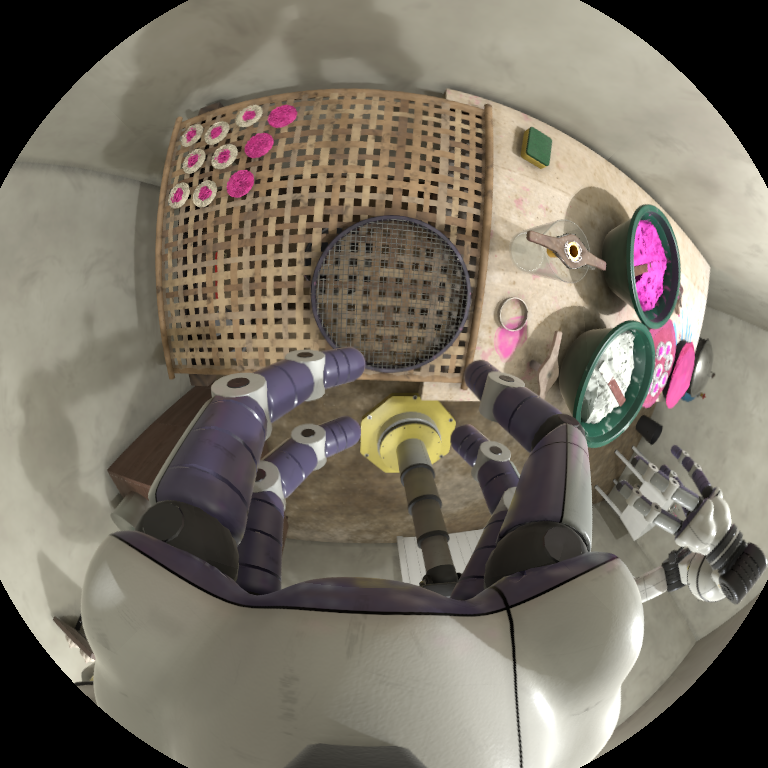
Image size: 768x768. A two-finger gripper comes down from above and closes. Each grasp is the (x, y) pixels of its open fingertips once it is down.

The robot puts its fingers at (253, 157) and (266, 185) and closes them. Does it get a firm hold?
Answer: No

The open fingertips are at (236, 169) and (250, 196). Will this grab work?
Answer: Yes

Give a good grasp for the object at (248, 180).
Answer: [[235, 170], [247, 197]]

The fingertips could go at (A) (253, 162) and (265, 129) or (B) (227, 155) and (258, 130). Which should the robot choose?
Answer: A

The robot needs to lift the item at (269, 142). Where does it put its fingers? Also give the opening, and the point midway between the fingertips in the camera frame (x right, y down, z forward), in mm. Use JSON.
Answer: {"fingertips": [[243, 158], [275, 132]], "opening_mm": 84, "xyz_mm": [-251, -480, 320]}

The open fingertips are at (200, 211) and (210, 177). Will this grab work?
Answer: Yes

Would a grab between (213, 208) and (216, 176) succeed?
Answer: No

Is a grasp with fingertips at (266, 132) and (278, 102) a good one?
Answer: No

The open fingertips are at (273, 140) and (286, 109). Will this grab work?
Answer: No

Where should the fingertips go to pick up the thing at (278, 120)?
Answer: [[264, 126], [300, 108]]

